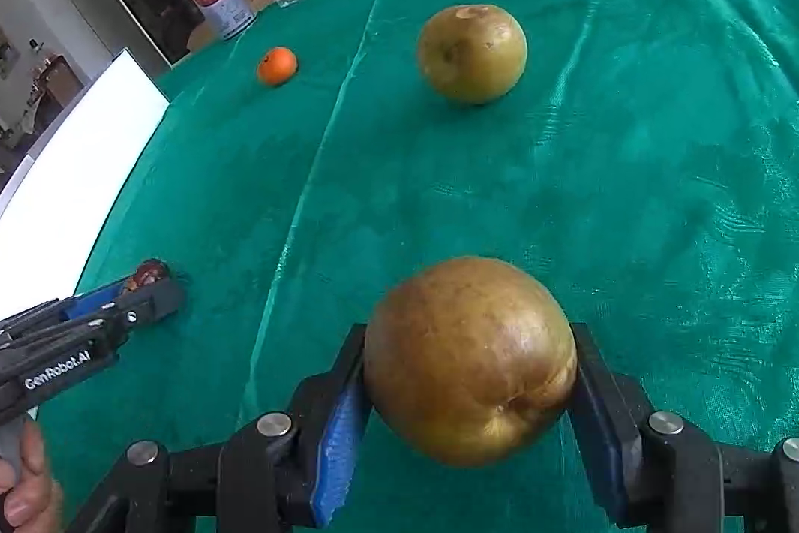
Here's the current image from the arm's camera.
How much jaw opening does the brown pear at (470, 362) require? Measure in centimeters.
Around 4.4 cm.
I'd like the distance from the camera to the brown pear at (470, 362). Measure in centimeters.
Around 8.3 cm.
